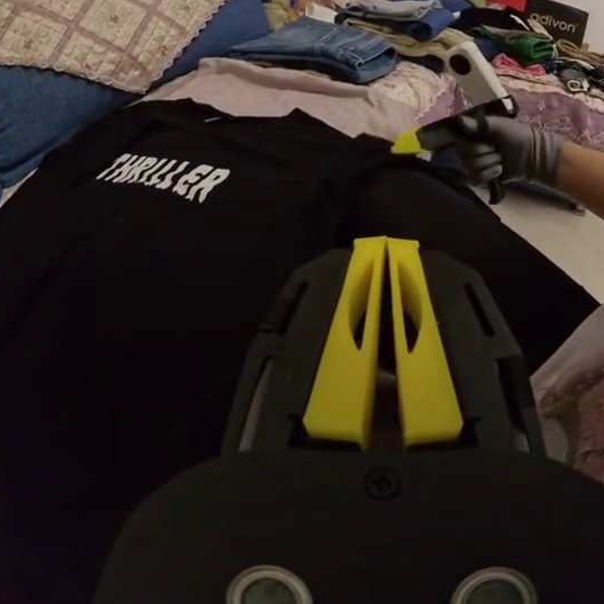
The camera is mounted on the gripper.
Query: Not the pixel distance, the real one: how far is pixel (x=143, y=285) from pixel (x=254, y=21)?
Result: That's roughly 140.6 cm.
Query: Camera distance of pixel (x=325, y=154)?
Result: 55.6 cm, roughly.
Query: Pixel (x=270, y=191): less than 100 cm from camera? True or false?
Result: true
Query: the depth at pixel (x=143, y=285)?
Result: Roughly 41.2 cm from the viewpoint.
